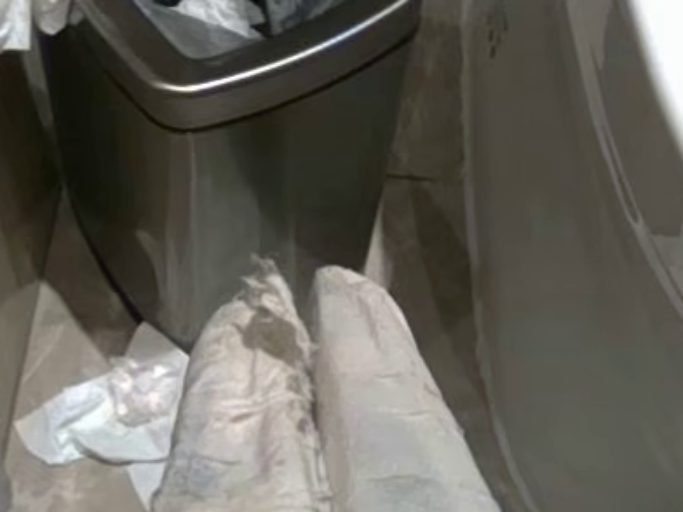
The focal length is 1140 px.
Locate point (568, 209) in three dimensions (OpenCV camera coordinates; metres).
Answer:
(0.125, -0.024, 0.665)

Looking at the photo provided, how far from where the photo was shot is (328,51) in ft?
1.93

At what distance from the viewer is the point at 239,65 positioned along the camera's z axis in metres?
0.57

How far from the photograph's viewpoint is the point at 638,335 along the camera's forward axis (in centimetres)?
59.1

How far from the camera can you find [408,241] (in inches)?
34.83

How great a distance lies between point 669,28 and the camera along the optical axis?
1.406ft

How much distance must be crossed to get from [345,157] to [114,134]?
0.448ft

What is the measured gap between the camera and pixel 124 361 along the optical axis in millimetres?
786

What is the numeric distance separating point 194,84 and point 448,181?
39.4 cm

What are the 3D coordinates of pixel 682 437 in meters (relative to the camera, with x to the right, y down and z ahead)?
(0.173, 0.095, 0.604)

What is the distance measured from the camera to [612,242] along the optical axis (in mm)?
564

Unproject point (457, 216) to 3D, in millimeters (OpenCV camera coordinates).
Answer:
(86, -28, 902)

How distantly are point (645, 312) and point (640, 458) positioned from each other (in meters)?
0.14

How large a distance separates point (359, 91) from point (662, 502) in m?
0.29

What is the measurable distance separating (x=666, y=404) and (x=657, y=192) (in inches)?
7.63

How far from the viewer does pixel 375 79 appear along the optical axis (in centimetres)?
63.2

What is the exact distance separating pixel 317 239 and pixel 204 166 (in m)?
0.15

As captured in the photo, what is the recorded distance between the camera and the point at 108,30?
22.51 inches
